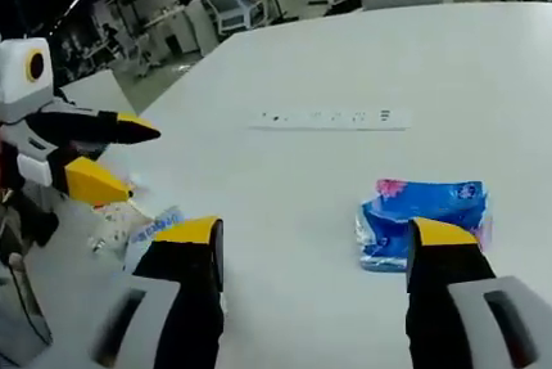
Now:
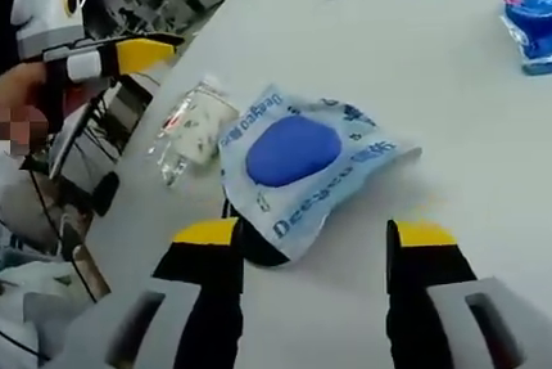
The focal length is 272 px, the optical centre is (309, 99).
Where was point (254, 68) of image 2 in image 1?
[173, 176]
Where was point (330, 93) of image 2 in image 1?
hidden
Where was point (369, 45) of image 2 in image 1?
[254, 196]
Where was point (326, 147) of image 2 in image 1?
hidden
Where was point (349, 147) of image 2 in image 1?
hidden
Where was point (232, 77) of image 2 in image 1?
[156, 176]
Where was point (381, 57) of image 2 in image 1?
[258, 212]
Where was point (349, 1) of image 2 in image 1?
[262, 138]
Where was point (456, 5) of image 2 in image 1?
[341, 176]
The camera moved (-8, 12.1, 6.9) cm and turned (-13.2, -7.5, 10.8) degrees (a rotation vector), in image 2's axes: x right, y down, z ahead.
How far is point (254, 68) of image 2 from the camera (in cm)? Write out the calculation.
Match in image 1: (173, 176)
Lens distortion: too large to triangulate
Depth ≈ 41.9 cm
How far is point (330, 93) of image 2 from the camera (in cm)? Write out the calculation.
Match in image 1: hidden, so can't triangulate
Depth ≈ 29.6 cm
